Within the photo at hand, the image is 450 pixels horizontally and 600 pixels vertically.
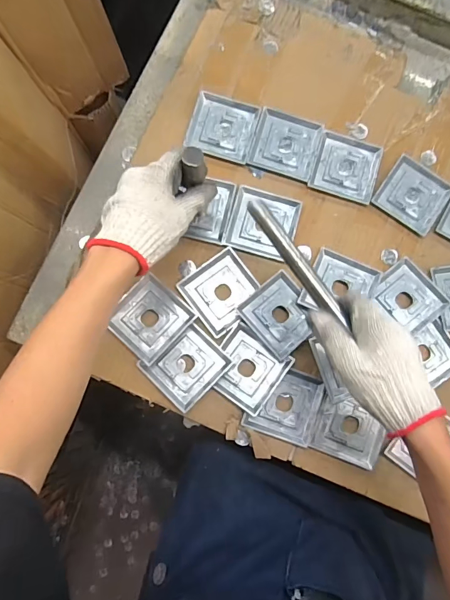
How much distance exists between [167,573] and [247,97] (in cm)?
64.5

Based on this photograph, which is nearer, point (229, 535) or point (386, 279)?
point (229, 535)

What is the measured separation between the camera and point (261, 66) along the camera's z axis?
23.49 inches

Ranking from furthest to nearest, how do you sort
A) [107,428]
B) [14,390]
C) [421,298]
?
[107,428]
[421,298]
[14,390]

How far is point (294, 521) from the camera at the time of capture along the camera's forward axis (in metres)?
0.494

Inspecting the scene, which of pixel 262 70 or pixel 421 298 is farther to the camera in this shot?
pixel 262 70

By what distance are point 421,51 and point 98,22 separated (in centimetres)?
47.2

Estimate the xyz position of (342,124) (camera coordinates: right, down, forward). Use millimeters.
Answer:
(171, -251, 585)

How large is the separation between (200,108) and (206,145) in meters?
0.055

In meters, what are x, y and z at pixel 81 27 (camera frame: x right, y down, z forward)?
(-0.194, -0.367, 0.580)

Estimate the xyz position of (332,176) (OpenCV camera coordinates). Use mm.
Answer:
(151, -171, 563)

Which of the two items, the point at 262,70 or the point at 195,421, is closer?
the point at 195,421

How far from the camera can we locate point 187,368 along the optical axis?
50.2 centimetres

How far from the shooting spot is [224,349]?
19.94 inches

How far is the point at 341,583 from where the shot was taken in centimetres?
43.0

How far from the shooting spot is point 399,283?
1.723 ft

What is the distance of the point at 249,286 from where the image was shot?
52.3cm

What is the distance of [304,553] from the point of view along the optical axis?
17.65 inches

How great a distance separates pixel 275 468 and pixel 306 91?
0.538 m

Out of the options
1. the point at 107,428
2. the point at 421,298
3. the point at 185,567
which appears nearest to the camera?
the point at 185,567

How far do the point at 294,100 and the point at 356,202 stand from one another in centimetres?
17.5

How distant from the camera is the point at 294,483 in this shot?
0.514 metres

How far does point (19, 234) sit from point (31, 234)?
0.023 m
